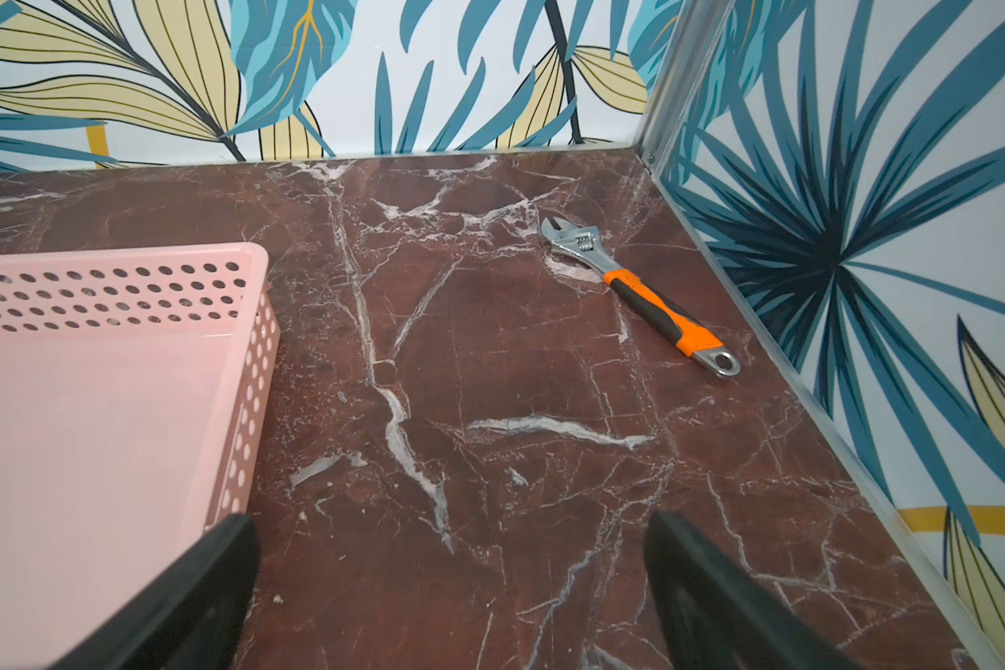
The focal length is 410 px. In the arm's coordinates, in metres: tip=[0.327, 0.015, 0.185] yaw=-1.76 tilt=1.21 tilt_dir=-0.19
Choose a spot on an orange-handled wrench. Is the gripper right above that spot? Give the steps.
Orange-handled wrench: pixel (634, 289)
Where the gripper would land: (443, 633)
Error right in the image ≈ 0.162 m
Error up in the image ≈ 0.224 m
Image right, in the arm's axes = (cos(yaw), sin(yaw)) = (cos(-1.76), sin(-1.76)) = (-0.188, -0.982)
Image up, in the arm's axes = (-sin(yaw), cos(yaw)) = (0.982, -0.188)
Move = error right · image right + error up · image up = 0.162 · (-0.188, -0.982) + 0.224 · (0.982, -0.188) = (0.190, -0.201) m
New position = tip + move = (0.327, 0.015) + (0.190, -0.201) = (0.517, -0.186) m
Distance to move = √(0.190² + (-0.201)²) = 0.277 m
Lined up (within 0.02 m)? 0.277 ≥ 0.02, so no
